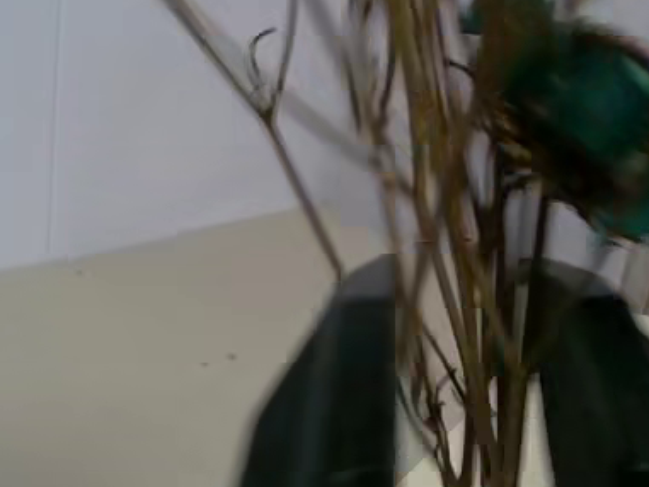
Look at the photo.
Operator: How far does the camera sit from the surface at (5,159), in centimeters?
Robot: about 56.0 centimeters
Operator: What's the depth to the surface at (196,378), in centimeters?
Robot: about 46.5 centimeters
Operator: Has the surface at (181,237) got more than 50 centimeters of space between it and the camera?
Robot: yes
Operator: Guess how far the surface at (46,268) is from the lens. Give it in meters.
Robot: about 0.617 meters
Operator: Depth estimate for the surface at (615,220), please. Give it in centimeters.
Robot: about 7.8 centimeters
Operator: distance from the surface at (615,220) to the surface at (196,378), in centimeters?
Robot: about 41.6 centimeters
